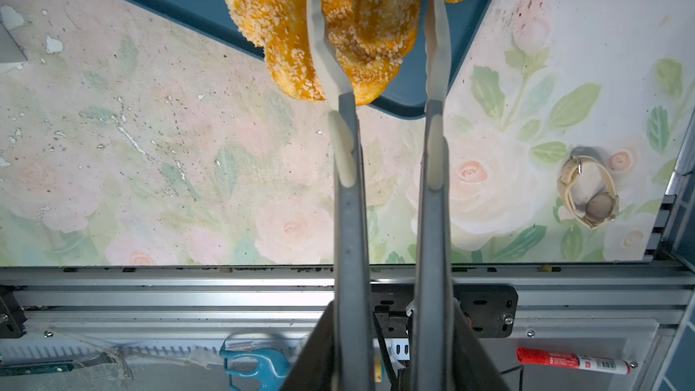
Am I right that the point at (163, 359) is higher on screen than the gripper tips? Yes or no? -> no
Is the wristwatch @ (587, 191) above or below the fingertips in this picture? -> above
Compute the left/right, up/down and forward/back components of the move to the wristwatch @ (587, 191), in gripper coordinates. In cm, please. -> 21.5 right; 7.9 down; 18.6 forward
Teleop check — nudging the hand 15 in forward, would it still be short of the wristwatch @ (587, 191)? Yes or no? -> no
